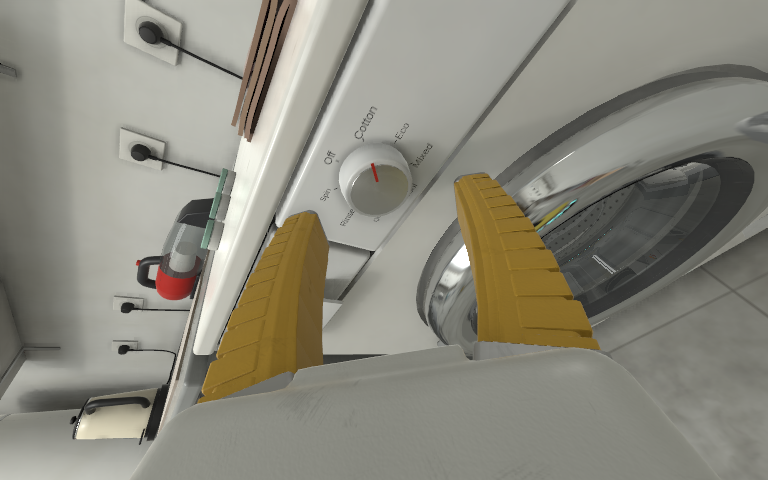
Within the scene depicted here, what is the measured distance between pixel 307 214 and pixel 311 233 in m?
0.024

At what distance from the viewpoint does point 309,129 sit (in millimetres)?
172

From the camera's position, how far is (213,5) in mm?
529

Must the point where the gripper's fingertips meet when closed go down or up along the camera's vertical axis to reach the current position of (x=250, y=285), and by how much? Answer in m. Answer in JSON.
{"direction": "down", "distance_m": 0.032}

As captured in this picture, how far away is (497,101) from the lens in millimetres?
192

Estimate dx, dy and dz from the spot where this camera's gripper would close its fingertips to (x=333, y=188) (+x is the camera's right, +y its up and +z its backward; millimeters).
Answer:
(-40, 24, -35)

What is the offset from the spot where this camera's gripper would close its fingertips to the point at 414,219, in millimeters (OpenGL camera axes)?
(26, 4, -85)

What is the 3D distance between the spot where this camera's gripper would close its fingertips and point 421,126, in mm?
69

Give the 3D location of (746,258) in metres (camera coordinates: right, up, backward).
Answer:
(0.707, -0.036, -0.531)

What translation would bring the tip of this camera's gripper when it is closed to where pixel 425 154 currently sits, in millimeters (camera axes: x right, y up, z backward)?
(28, 49, -34)

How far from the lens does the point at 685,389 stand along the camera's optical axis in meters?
0.556

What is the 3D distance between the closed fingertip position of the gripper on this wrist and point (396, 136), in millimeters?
59

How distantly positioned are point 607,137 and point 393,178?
0.168m

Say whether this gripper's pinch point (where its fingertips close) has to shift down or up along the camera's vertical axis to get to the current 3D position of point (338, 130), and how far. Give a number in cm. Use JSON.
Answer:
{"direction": "up", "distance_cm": 5.5}

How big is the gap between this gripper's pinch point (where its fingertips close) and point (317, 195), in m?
0.066

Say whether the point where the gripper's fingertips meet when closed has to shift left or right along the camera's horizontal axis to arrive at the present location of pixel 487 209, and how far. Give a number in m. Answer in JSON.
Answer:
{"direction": "right", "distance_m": 0.041}

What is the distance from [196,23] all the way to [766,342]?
1229 millimetres

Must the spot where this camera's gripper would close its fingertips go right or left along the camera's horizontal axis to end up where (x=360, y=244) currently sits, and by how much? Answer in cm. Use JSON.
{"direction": "left", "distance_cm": 2.4}

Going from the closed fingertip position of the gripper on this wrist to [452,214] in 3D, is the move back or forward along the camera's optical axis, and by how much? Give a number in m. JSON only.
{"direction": "forward", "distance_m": 0.094}

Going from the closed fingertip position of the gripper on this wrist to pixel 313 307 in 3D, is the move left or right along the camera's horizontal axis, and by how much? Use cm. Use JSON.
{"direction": "left", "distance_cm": 3.1}
